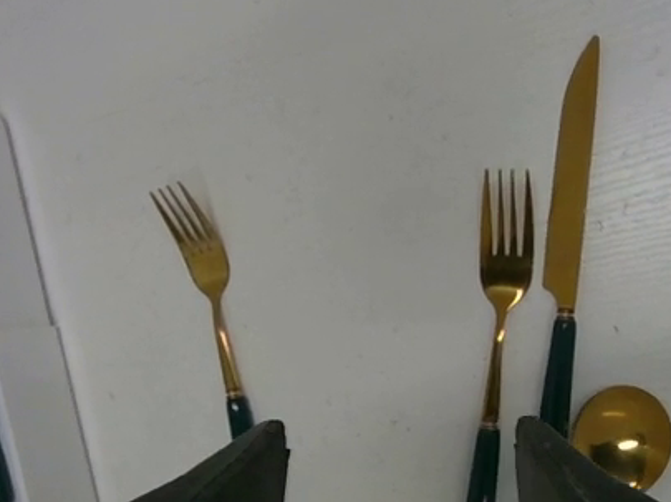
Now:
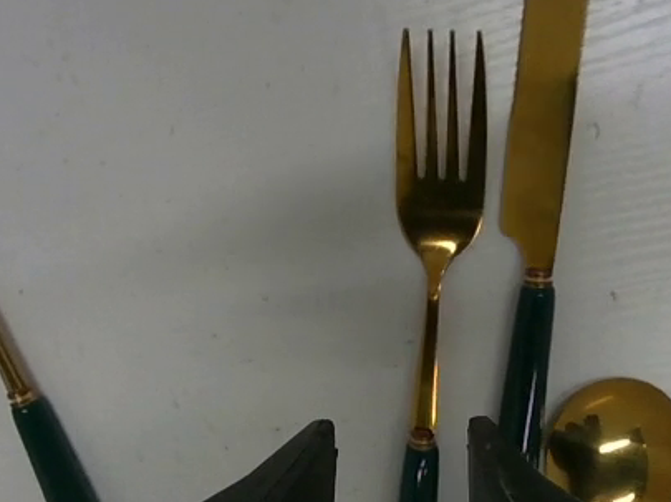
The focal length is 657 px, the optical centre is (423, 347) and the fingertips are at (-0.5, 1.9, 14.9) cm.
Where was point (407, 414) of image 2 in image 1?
[480, 409]
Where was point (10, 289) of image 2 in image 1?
[239, 324]
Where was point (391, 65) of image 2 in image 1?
[478, 190]
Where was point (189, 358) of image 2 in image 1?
[342, 370]
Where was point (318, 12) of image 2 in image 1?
[439, 162]
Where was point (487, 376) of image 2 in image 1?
[532, 382]
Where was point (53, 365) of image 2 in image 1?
[256, 373]
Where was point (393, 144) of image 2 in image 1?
[478, 235]
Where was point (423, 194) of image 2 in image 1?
[495, 264]
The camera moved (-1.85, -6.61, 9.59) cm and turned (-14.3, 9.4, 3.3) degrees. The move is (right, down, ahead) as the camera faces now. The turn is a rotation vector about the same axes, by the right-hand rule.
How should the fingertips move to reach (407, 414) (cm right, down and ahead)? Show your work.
Same point in image 1: (480, 409)
Lens distortion: small
Corrected for the turn = (480, 409) rotated by (14.3, -9.4, -3.3) degrees = (370, 243)
Disparity in y = 243 - 414 = -171 px
Pixels from centre = 243 - 347 = -104 px
Depth = (focal length · move down - pixels from centre · move ahead) / disparity = (657 · (-6.61) - (-104) · 9.59) / (-171) = (-4342.77 - (-997.36)) / (-171) = -3345.41 / (-171) = 19.6 cm
Right of the camera = (x - centre x) · depth / focal length = (407 - 423) · 19.6 / 657 = -0.5 cm
Down from the camera = (y - centre y) · depth / focal length = (414 - 347) · 19.6 / 657 = 2.0 cm
From the fingertips = (right, down, depth) - fingertips = (-0.5, 2.0, 19.6) - (-0.5, 1.9, 14.9) = (0.0, 0.1, 4.7) cm
Between the fingers? no
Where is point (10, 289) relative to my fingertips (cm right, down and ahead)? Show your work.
Same point in image 1: (239, 324)
Lens distortion: small
Corrected for the turn = (239, 324) rotated by (14.3, -9.4, -3.3) degrees = (99, 163)
Disparity in y = 163 - 289 = -126 px
Pixels from centre = 163 - 347 = -184 px
Depth = (focal length · move down - pixels from centre · move ahead) / disparity = (657 · (-6.61) - (-184) · 9.59) / (-126) = (-4342.77 - (-1764.56)) / (-126) = -2578.21 / (-126) = 20.5 cm
Right of the camera ≈ -13.1 cm
Down from the camera ≈ -1.9 cm
From the fingertips = (right, down, depth) - fingertips = (-13.1, -1.9, 20.5) - (-0.5, 1.9, 14.9) = (-12.6, -3.8, 5.6) cm
Between the fingers? no
